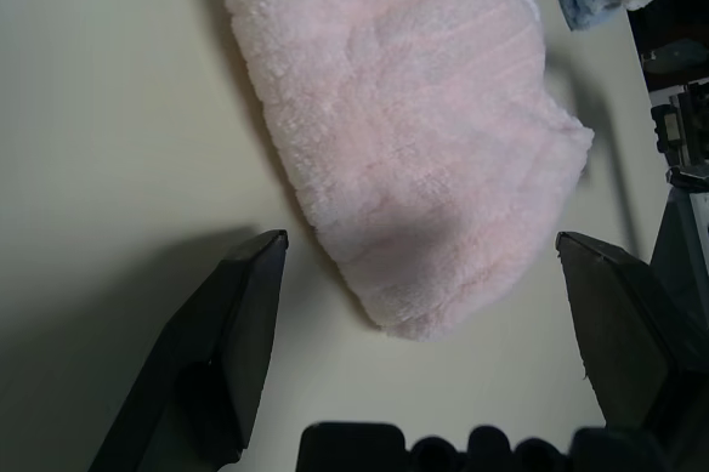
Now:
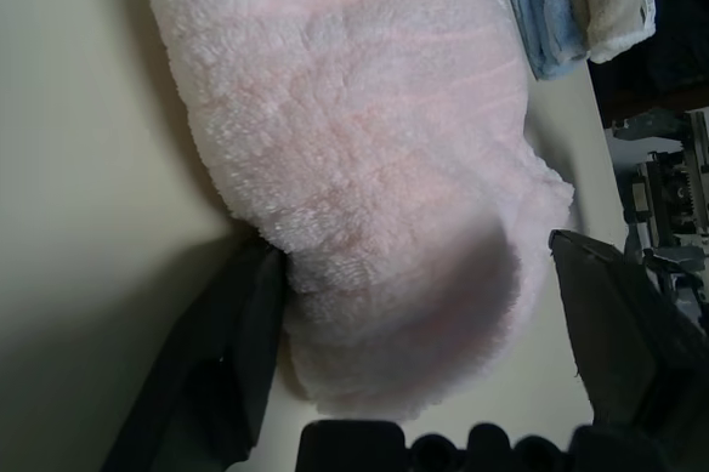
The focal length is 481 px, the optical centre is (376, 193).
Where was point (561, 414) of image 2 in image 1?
hidden
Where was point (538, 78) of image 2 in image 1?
[572, 28]
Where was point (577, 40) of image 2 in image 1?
out of view
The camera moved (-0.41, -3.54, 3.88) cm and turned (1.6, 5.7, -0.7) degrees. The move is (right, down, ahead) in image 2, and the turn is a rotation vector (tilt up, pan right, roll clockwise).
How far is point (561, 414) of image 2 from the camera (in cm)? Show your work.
In image 1: hidden, so can't triangulate
Estimated depth ≈ 32.8 cm
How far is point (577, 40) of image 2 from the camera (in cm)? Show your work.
In image 1: out of view, so can't triangulate
Estimated depth ≈ 38.4 cm
